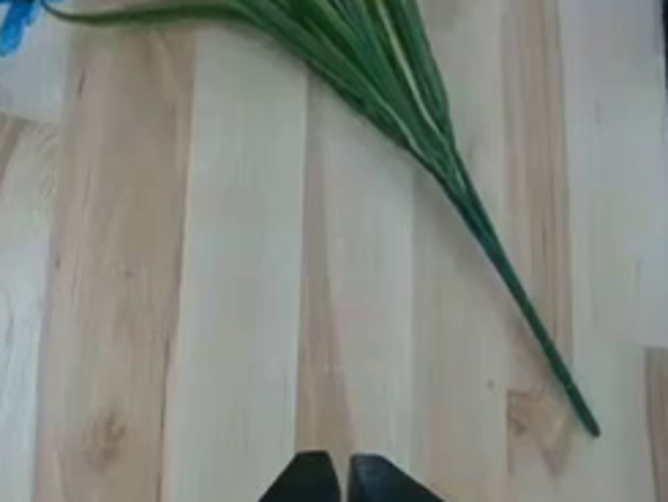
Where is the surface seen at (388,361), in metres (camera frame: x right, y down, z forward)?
(0.019, 0.040, 0.316)

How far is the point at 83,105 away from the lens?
0.280 meters

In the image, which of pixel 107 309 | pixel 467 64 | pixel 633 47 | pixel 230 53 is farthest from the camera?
pixel 633 47

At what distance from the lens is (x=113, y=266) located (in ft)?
0.896

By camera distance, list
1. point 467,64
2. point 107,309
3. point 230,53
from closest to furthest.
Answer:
point 107,309, point 230,53, point 467,64

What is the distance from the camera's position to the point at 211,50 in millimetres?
307

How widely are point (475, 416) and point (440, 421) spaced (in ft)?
0.054

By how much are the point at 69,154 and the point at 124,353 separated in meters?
0.064

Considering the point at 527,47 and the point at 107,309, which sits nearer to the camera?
the point at 107,309

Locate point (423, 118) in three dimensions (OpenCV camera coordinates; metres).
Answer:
(0.033, -0.049, 0.342)

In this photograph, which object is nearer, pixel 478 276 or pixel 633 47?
pixel 478 276

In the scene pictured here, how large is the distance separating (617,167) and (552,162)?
0.037 meters

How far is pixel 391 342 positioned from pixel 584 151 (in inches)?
5.19

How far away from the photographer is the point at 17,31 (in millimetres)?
268

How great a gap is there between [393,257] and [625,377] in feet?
0.393

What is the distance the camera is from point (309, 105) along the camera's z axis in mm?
323

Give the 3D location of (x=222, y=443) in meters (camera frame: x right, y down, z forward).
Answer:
(-0.036, 0.062, 0.278)

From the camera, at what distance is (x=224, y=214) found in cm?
29.6

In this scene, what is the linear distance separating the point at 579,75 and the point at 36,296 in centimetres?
25.1

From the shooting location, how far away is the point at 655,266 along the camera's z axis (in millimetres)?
394

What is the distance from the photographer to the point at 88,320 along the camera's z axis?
265mm

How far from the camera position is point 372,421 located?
307mm
